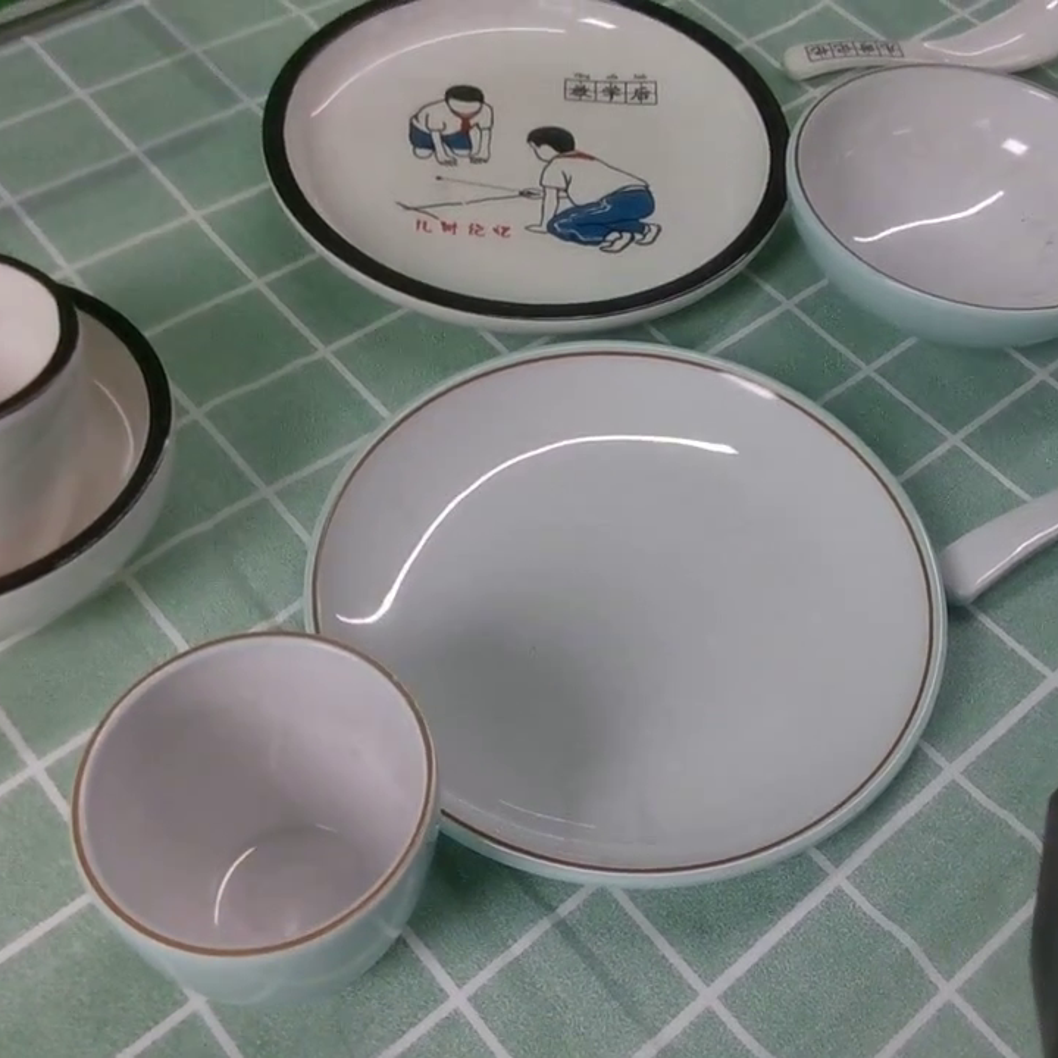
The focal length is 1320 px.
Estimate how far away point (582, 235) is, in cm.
47.8
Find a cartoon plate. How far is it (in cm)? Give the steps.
Position in the image: (525, 144)
Endpoints: (268, 166), (783, 166)
Size in pixels = 783 - 268 = 515 px
Physical size ~ 18.2 cm
Depth = focal length * physical size / size in pixels = 1320 * 18.2 / 515 = 46.6 cm
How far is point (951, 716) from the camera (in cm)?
38.5
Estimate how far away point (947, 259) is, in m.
0.494
